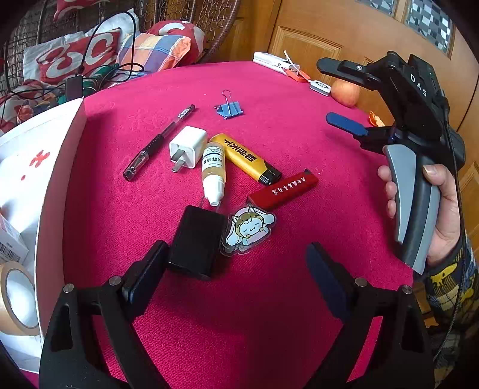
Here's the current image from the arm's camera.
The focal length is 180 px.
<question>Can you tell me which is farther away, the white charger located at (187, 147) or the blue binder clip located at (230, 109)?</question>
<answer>the blue binder clip</answer>
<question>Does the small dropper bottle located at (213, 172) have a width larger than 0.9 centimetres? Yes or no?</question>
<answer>yes</answer>
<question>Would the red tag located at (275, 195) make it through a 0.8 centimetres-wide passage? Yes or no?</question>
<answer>no</answer>
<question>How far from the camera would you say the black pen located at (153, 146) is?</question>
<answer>approx. 16.4 centimetres</answer>
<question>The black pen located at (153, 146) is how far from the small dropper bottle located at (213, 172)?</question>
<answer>approx. 7.3 centimetres</answer>
